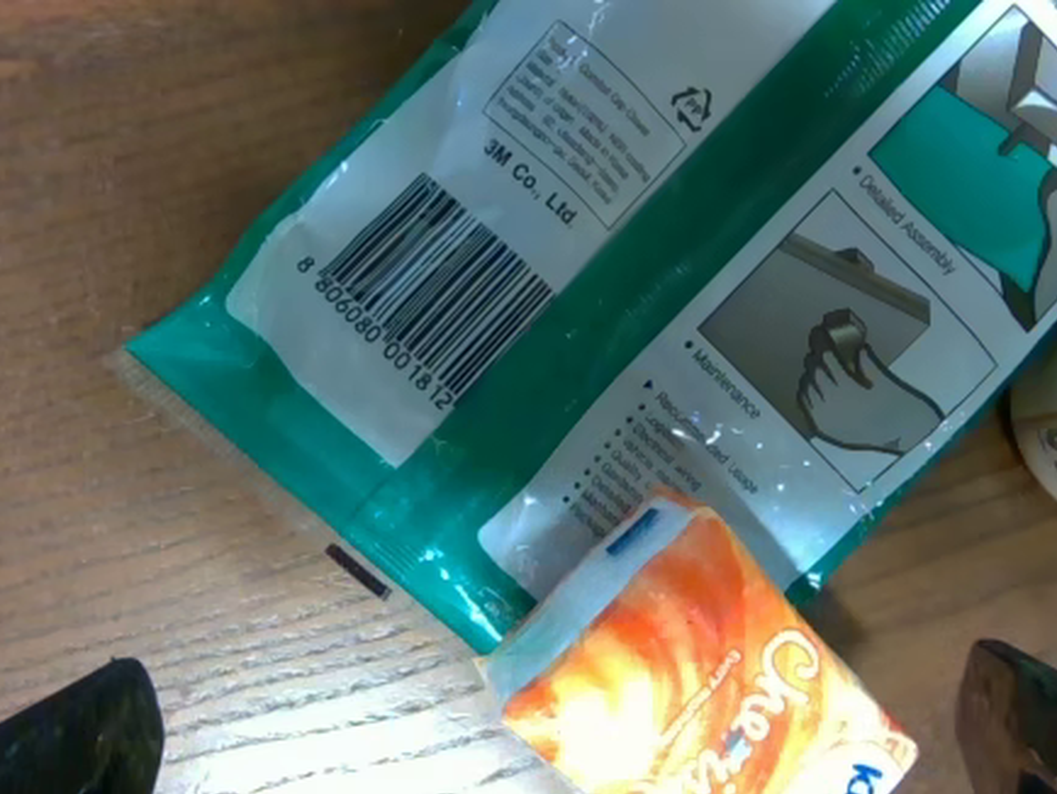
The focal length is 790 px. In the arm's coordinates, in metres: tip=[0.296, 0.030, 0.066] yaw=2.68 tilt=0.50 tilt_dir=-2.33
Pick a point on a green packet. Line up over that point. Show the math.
Green packet: pixel (700, 239)
Going straight down, the gripper lands at: (501, 640)
Error right in the picture: about 0.038 m
Error up in the picture: about 0.076 m
Picture right, in the arm's axes = (cos(yaw), sin(yaw)) = (cos(2.68), sin(2.68)) = (-0.895, 0.445)
Picture up, in the arm's axes = (-sin(yaw), cos(yaw)) = (-0.445, -0.895)
Move = error right * picture right + error up * picture up = 0.038 * (-0.895, 0.445) + 0.076 * (-0.445, -0.895) = (-0.068, -0.051) m
Goal = tip + move = (0.296, 0.030) + (-0.068, -0.051) = (0.228, -0.021) m
Distance to move = sqrt((-0.068)^2 + (-0.051)^2) = 0.085 m
Lined up already (within 0.02 m)? 0.085 >= 0.02, so no
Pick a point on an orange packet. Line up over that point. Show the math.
Orange packet: pixel (683, 697)
Going straight down, the gripper lands at: (501, 640)
Error right in the picture: about 0.030 m
Error up in the picture: about -0.008 m
Picture right, in the arm's axes = (cos(yaw), sin(yaw)) = (cos(2.68), sin(2.68)) = (-0.895, 0.445)
Picture up, in the arm's axes = (-sin(yaw), cos(yaw)) = (-0.445, -0.895)
Move = error right * picture right + error up * picture up = 0.030 * (-0.895, 0.445) + (-0.008) * (-0.445, -0.895) = (-0.023, 0.021) m
Goal = tip + move = (0.296, 0.030) + (-0.023, 0.021) = (0.273, 0.051) m
Distance to move = sqrt((-0.023)^2 + 0.021^2) = 0.031 m
Lined up already (within 0.02 m)? 0.031 >= 0.02, so no
